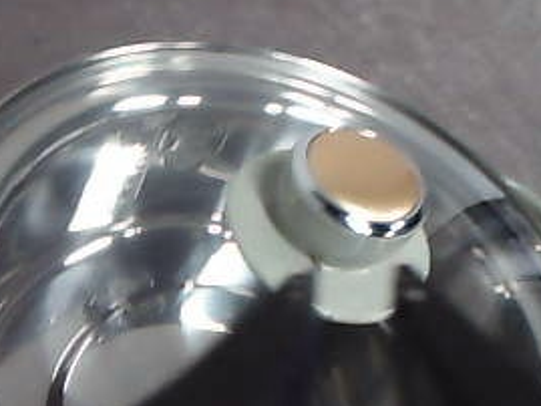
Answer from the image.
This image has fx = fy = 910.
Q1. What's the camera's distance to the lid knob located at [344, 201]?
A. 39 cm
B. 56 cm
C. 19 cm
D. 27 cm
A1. D

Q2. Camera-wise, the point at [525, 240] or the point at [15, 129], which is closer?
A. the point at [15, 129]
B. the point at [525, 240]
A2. A

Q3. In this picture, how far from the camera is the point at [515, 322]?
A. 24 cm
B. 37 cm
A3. B

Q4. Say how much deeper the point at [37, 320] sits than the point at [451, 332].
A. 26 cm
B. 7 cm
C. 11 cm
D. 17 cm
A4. A

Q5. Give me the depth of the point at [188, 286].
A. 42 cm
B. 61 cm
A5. A

